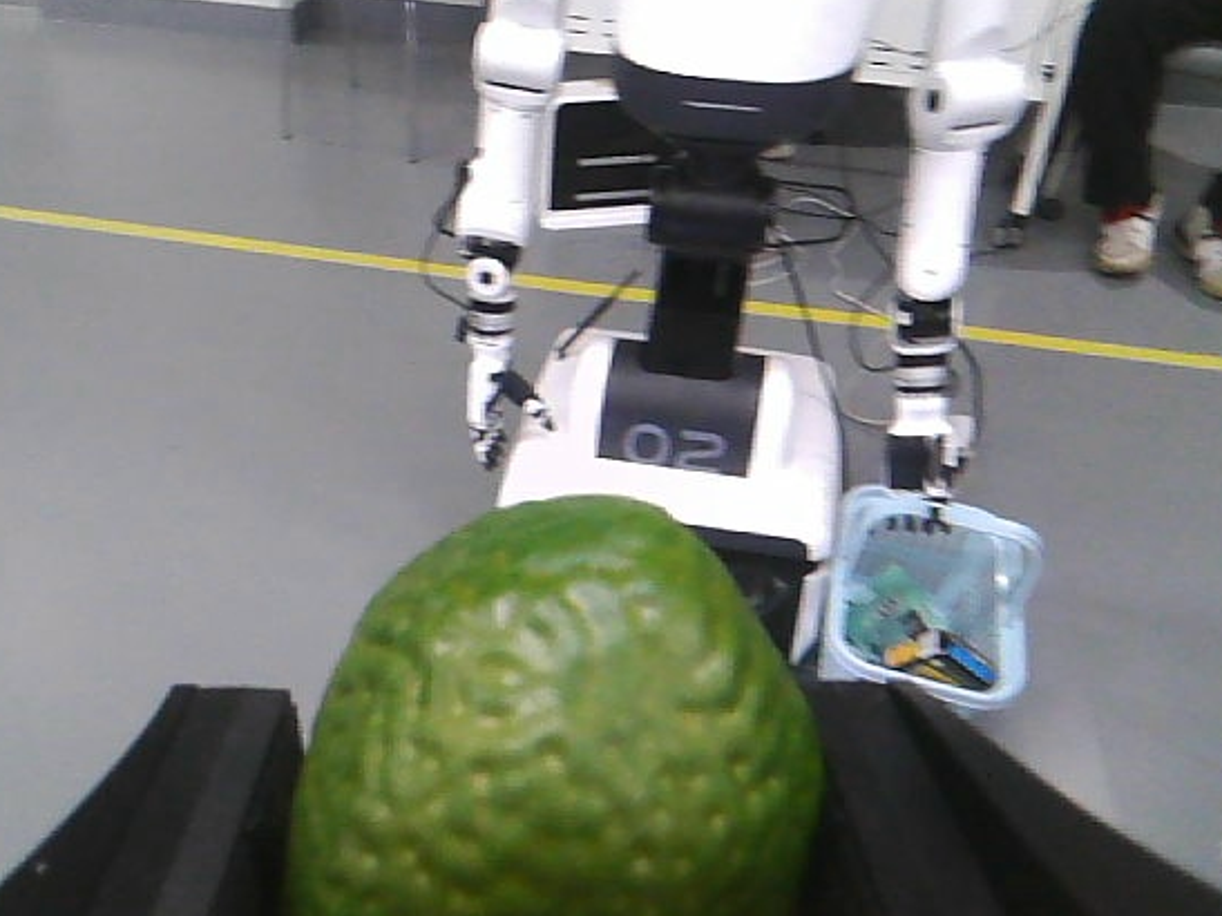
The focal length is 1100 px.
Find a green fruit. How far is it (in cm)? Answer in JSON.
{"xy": [557, 794], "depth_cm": 9.4}
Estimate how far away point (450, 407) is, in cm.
219.6
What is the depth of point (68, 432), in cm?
213.3
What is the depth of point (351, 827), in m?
0.099
